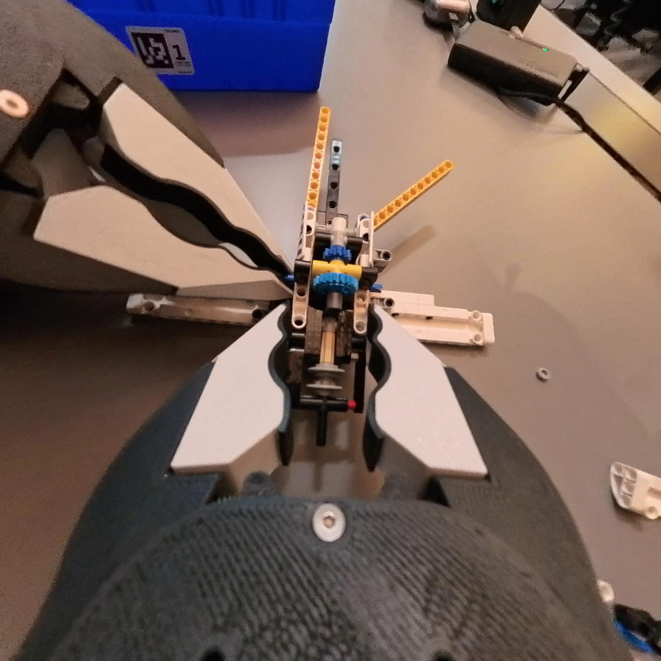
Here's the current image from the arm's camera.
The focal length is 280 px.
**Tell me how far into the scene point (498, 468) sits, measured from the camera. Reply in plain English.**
Measured from the camera, point (498, 468) is 2.5 inches away.

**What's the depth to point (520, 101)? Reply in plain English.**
From where the picture was taken, point (520, 101) is about 12.8 inches away.

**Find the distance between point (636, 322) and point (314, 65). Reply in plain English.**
As the crow flies, point (636, 322) to point (314, 65) is 13.9 inches.

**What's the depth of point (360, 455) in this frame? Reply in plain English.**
Looking through the camera, point (360, 455) is about 6.2 inches away.

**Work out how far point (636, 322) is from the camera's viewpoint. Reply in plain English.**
From the lens, point (636, 322) is about 8.8 inches away.

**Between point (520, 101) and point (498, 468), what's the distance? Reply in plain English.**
Point (520, 101) and point (498, 468) are 17.4 inches apart.

